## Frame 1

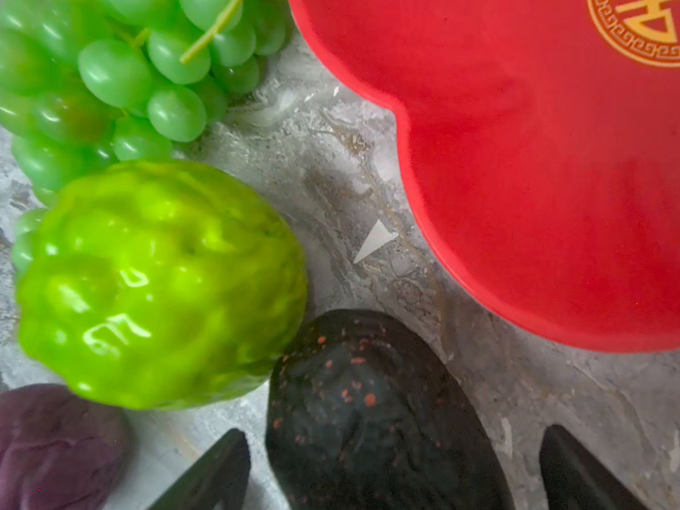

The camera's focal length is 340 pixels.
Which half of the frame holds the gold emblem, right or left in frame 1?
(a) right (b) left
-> (a)
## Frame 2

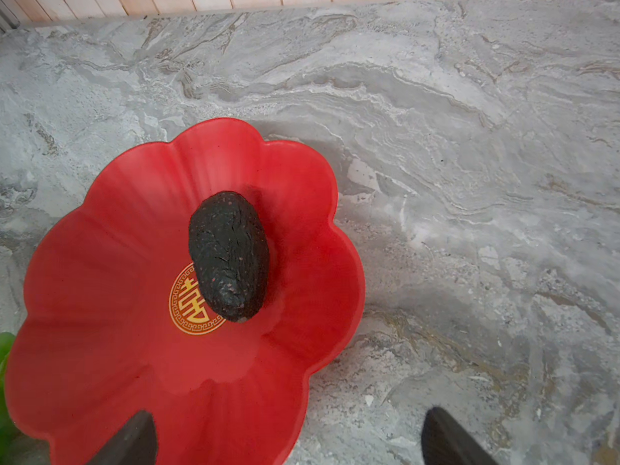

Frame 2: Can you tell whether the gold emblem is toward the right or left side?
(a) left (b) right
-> (a)
